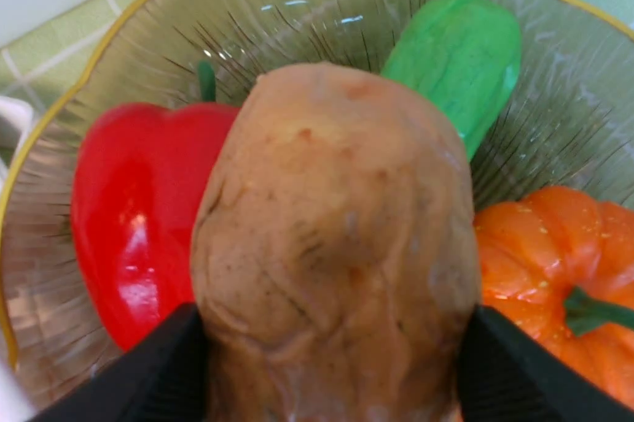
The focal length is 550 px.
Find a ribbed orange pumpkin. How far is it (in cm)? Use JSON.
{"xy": [579, 268], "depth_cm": 17.1}
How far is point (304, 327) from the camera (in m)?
0.096
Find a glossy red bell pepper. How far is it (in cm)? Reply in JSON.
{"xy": [132, 226], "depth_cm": 15.6}
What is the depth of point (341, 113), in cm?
10.3
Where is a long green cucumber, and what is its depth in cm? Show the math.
Position in the image: (457, 61)
Opposite edges: (403, 32), (509, 97)
Size in pixels = sqrt((509 - 403)^2 + (97 - 32)^2) = 124 px
True size: about 4.3 cm
Distance from the camera = focal length * true size / size in pixels = 550 * 4.3 / 124 = 19.1 cm
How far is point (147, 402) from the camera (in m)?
0.082
